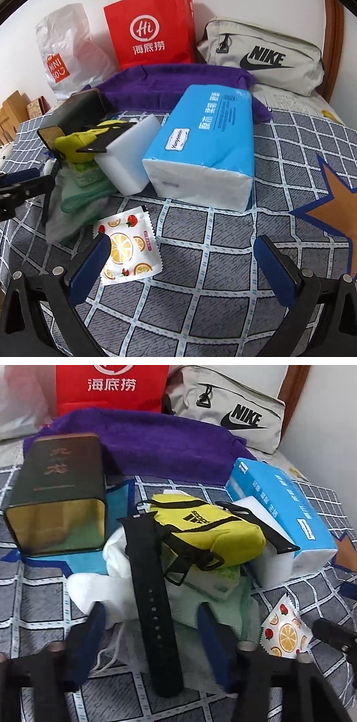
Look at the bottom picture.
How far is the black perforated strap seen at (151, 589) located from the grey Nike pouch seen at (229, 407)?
roughly 45.8 centimeters

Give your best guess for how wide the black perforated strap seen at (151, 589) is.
roughly 2.1 centimeters

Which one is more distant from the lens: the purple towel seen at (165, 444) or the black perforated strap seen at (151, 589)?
the purple towel

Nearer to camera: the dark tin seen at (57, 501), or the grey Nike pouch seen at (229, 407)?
the dark tin

